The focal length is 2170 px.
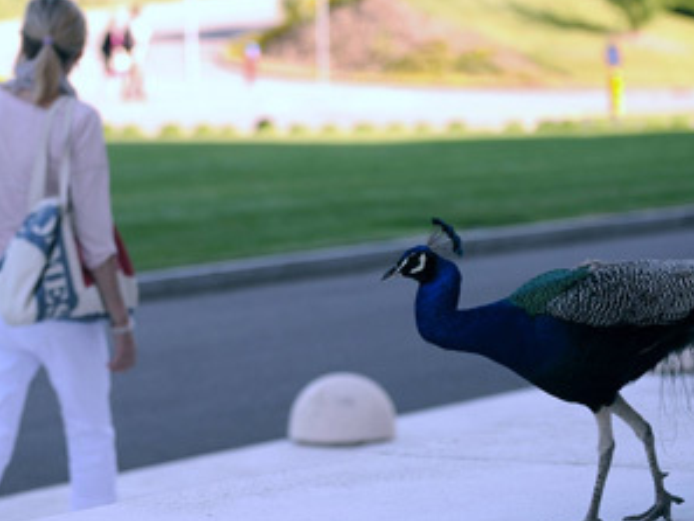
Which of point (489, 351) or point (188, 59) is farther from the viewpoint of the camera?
point (188, 59)

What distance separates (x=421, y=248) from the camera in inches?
230

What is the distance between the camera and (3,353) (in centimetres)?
672

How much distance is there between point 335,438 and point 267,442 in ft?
2.23

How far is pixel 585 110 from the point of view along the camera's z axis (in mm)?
44558

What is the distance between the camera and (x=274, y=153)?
29071mm

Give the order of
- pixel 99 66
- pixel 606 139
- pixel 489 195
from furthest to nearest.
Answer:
1. pixel 99 66
2. pixel 606 139
3. pixel 489 195

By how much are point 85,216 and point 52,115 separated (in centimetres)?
33

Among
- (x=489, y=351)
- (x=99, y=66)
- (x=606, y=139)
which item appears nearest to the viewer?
(x=489, y=351)

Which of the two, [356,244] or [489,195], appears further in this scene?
[489,195]

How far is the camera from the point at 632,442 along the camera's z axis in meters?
8.09

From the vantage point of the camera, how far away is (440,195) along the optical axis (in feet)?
74.8

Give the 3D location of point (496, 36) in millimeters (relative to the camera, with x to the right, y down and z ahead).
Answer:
(3819, -5740, 55928)

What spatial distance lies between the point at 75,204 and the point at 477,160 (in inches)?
857

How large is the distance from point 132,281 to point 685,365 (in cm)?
221

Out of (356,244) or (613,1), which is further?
(613,1)

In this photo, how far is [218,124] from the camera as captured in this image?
36.7 m

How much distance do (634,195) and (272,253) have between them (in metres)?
6.74

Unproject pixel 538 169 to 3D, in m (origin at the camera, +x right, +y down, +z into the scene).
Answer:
(2.33, -1.11, 26.61)

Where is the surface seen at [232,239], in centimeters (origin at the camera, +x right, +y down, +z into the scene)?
(-98, -18, 1854)

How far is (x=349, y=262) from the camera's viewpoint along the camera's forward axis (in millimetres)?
17309

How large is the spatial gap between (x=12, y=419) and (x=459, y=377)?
540cm

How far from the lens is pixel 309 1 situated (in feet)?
192
